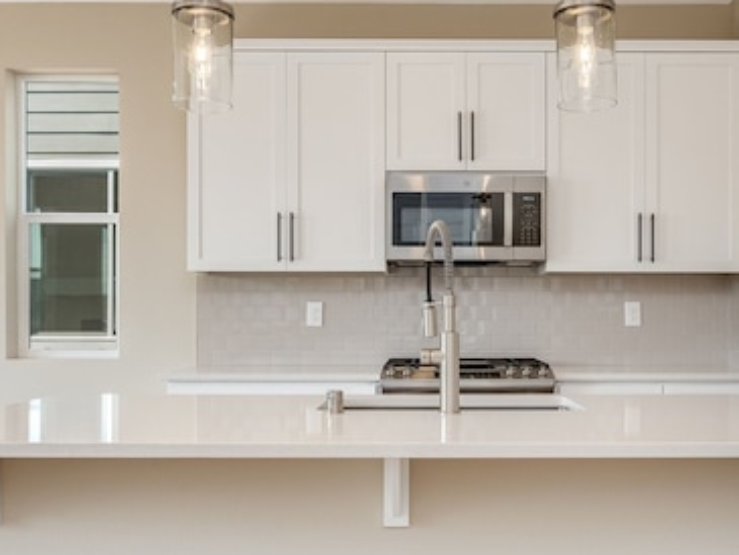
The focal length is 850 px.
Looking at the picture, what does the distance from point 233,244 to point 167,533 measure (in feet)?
6.85

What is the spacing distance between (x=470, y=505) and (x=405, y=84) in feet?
7.83

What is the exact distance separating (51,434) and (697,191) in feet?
9.80

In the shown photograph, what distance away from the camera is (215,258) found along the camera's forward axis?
3.81 meters

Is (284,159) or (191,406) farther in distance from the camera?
(284,159)

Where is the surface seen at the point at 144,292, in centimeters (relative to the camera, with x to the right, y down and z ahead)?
(-105, 8, 413)

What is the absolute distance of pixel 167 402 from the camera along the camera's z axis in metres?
2.16

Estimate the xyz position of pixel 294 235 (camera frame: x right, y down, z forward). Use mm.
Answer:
(-322, -178, 3777)

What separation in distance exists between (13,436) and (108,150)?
2.96 m

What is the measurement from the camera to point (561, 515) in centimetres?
178

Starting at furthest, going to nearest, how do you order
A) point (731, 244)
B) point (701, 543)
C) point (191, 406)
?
point (731, 244), point (191, 406), point (701, 543)

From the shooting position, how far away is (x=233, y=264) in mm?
3806

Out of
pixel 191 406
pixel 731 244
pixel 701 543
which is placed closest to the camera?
pixel 701 543

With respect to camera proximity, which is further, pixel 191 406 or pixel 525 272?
pixel 525 272

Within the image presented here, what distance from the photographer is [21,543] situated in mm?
1854

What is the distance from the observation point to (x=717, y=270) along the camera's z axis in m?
3.68

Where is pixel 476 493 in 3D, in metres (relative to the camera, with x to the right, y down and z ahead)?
(0.23, 0.46, 1.80)

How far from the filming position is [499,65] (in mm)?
3759

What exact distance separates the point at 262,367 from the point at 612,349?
5.48ft

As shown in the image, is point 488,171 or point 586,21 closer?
point 586,21

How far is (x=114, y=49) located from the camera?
4.19 metres

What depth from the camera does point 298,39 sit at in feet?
12.8

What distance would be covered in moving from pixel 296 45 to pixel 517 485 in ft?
8.41
